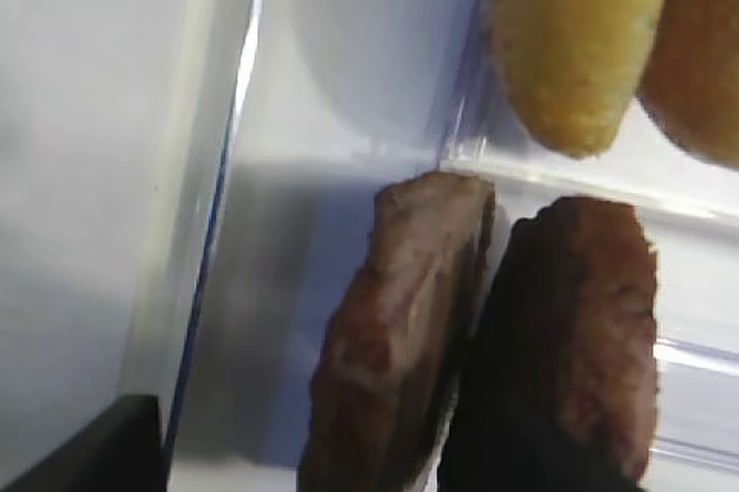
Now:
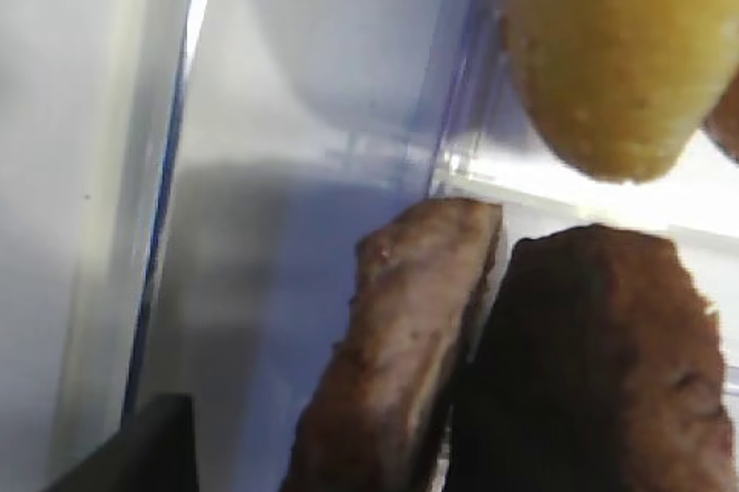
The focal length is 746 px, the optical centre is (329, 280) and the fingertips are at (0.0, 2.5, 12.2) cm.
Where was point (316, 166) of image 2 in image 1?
[345, 165]
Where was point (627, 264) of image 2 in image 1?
[592, 215]
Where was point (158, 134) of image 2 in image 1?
[217, 134]
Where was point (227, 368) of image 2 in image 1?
[264, 345]
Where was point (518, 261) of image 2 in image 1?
[516, 237]
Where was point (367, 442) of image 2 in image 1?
[379, 331]
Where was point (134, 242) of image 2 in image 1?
[190, 240]
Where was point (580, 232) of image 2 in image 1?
[561, 201]
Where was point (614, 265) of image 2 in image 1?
[579, 216]
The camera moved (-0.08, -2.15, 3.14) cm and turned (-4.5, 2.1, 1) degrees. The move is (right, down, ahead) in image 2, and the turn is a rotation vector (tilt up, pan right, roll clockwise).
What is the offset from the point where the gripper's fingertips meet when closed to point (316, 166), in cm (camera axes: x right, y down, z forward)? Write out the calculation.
Match in image 1: (345, 165)
Lens distortion: small
With the camera's turn undone = (345, 165) rotated by (4.5, -2.1, -1) degrees = (315, 104)
Shift in y = 104 - 166 = -62 px
Pixels from centre = 104 - 280 = -176 px
Depth = (focal length * move down - pixels from centre * move ahead) / shift = (746 * (-2.15) - (-176) * 3.14) / (-62) = (-1603.9 - (-552.64)) / (-62) = -1051.26 / (-62) = 17.0 cm
Right of the camera = (x - centre x) * depth / focal length = (316 - 329) * 17.0 / 746 = -0.3 cm
Down from the camera = (y - centre y) * depth / focal length = (166 - 280) * 17.0 / 746 = -2.6 cm
From the fingertips = (right, down, depth) - fingertips = (-0.3, -2.6, 17.0) - (0.0, 2.5, 12.2) = (-0.3, -5.1, 4.8) cm
Between the fingers? no
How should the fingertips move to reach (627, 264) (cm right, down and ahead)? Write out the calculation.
Match in image 1: (592, 215)
Lens distortion: small
With the camera's turn undone = (592, 215) rotated by (4.5, -2.1, -1) degrees = (562, 152)
Shift in y = 152 - 264 = -112 px
Pixels from centre = 152 - 280 = -128 px
Depth = (focal length * move down - pixels from centre * move ahead) / shift = (746 * (-2.15) - (-128) * 3.14) / (-112) = (-1603.9 - (-401.92)) / (-112) = -1201.98 / (-112) = 10.7 cm
Right of the camera = (x - centre x) * depth / focal length = (627 - 329) * 10.7 / 746 = 4.3 cm
Down from the camera = (y - centre y) * depth / focal length = (264 - 280) * 10.7 / 746 = -0.2 cm
From the fingertips = (right, down, depth) - fingertips = (4.3, -0.2, 10.7) - (0.0, 2.5, 12.2) = (4.3, -2.7, -1.5) cm
Between the fingers? no
